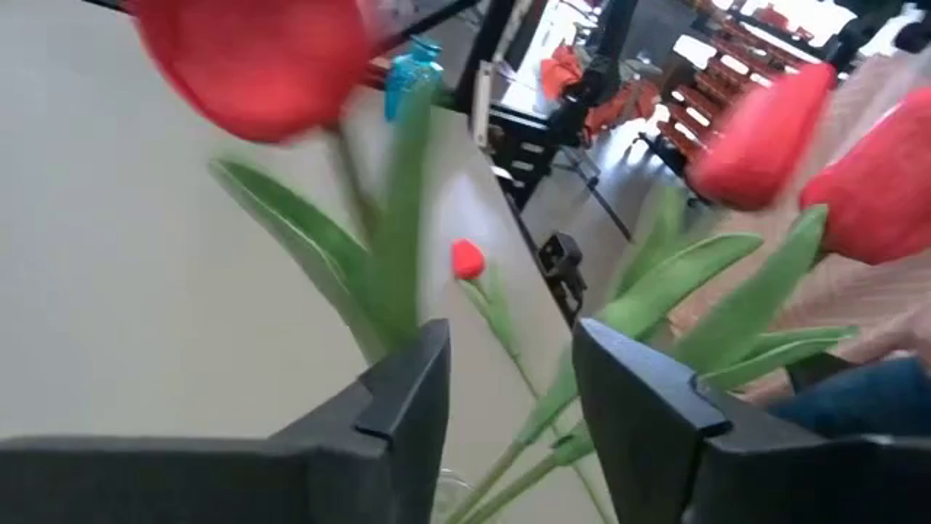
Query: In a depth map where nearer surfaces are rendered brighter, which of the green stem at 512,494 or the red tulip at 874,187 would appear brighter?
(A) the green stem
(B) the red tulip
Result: (B) the red tulip
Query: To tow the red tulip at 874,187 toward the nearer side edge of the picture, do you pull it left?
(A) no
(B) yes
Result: (A) no
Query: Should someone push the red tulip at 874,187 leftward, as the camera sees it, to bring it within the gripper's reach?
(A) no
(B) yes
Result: (B) yes
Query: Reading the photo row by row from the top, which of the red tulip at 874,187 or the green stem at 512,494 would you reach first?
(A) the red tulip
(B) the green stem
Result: (A) the red tulip
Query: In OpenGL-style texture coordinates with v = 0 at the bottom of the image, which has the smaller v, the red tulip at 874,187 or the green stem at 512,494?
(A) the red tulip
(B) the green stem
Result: (B) the green stem
